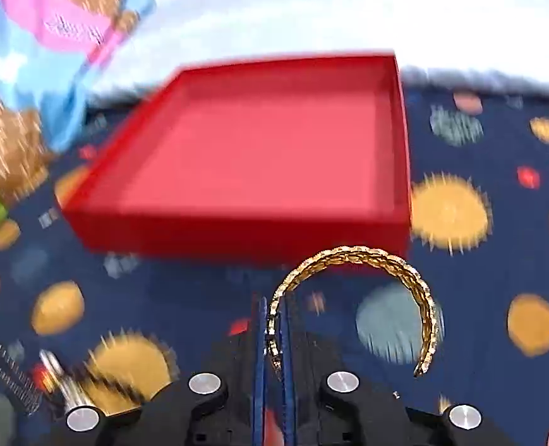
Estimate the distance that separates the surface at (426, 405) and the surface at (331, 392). Straight line: 12.7 cm.
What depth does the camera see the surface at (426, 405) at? Approximately 17.1 cm.
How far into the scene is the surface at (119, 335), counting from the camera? Roughly 23.2 cm from the viewpoint.
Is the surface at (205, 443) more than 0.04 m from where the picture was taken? yes
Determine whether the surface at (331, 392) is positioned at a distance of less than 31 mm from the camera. no
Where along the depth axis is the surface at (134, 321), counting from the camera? 23.9 cm.
